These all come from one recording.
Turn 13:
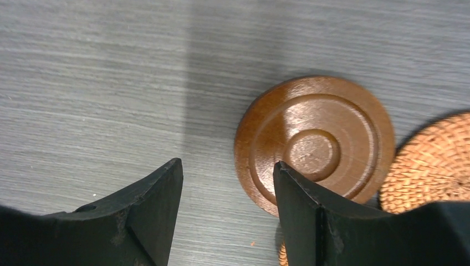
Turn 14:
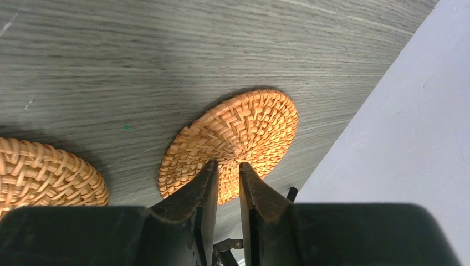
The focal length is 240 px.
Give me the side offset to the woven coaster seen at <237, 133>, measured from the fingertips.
right by 0.6cm
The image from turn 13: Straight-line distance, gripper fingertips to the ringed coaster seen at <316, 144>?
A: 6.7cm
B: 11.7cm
A
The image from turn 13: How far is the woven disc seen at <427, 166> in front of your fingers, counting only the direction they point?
1.0cm
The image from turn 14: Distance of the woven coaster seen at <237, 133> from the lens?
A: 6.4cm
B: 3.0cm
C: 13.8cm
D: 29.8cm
C
